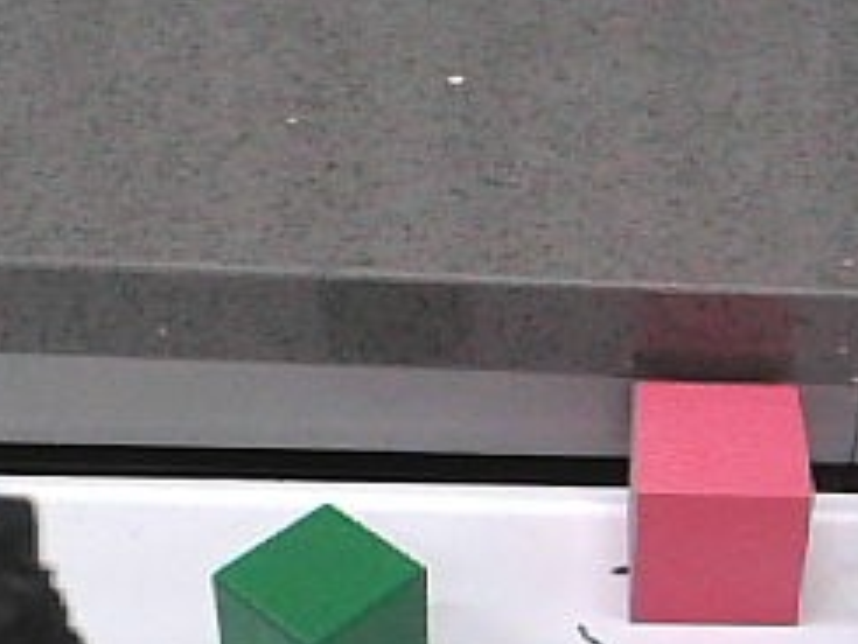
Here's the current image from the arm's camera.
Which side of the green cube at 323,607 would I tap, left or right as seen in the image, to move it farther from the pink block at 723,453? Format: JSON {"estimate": "right"}
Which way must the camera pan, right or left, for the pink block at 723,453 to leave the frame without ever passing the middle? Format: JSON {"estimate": "left"}
